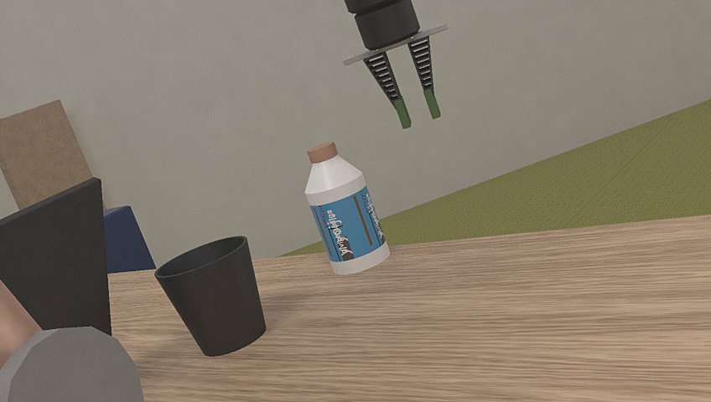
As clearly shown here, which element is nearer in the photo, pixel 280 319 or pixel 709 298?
pixel 709 298

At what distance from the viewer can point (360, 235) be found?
0.828 m

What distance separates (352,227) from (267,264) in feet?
0.663

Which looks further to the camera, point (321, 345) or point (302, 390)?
point (321, 345)

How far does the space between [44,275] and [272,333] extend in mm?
206

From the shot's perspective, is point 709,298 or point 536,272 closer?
point 709,298

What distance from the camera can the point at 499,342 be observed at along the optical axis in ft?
1.870

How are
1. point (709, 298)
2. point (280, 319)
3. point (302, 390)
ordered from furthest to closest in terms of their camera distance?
point (280, 319)
point (302, 390)
point (709, 298)

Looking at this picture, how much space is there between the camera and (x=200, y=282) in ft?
2.318

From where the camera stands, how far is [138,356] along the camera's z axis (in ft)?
2.673

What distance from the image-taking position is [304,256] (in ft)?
3.162

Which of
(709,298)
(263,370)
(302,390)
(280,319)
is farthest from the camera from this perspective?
(280,319)

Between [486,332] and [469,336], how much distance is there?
0.013 m

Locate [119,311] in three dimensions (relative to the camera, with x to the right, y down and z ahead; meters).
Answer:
(-0.295, 0.139, 1.011)

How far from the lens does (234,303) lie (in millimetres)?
723

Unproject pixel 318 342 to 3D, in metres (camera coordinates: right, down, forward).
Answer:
(-0.032, 0.120, 0.685)

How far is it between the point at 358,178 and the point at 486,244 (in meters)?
0.147

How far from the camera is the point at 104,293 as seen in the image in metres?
0.742

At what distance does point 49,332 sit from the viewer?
1.213 feet

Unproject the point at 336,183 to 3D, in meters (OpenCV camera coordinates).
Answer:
(-0.019, -0.017, 0.816)

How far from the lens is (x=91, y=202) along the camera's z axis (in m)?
0.696

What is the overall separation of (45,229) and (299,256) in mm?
369

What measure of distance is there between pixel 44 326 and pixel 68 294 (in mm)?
33
